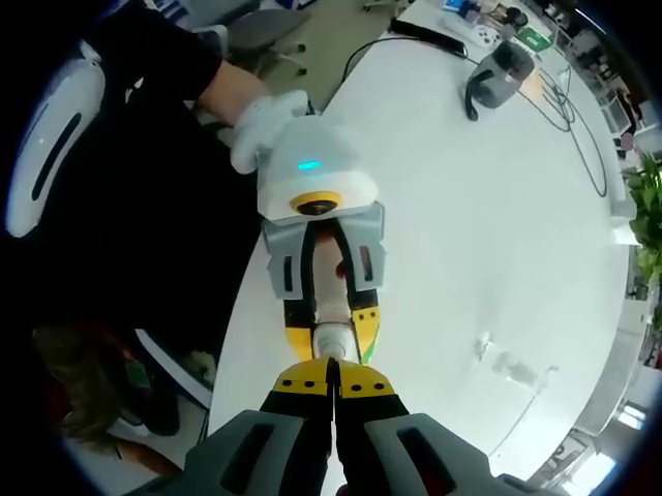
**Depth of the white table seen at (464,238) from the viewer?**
About 24.1 centimetres

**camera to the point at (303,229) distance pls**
About 16.0 centimetres

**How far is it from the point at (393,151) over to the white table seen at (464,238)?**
About 13.8 centimetres

